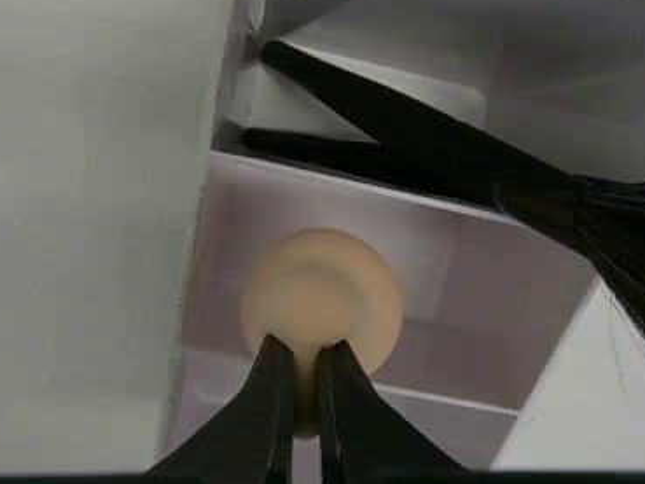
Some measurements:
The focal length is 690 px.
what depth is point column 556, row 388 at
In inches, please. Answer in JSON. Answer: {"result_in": 11.0}
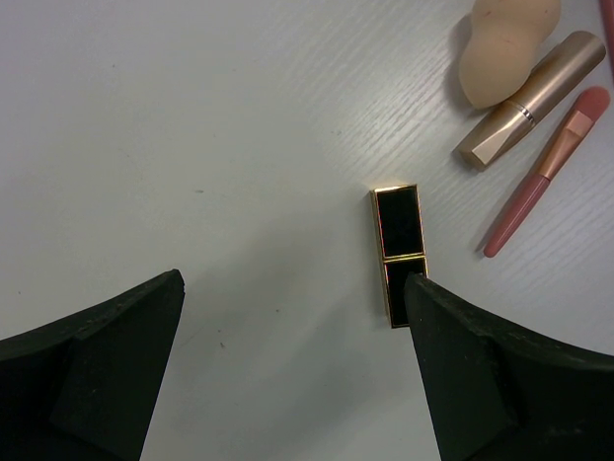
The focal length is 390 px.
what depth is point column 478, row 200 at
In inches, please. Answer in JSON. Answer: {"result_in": 8.4}
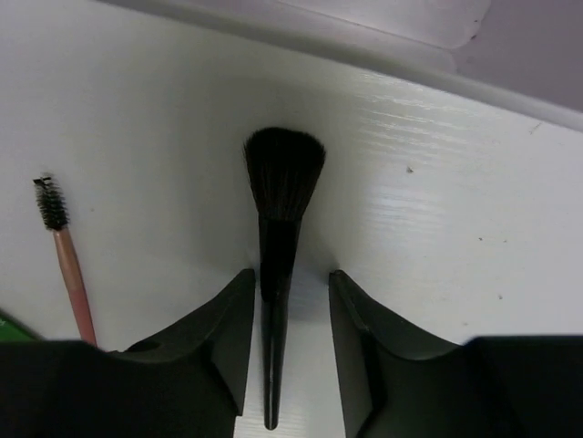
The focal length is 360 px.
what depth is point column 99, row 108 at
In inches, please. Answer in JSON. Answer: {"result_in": 4.4}
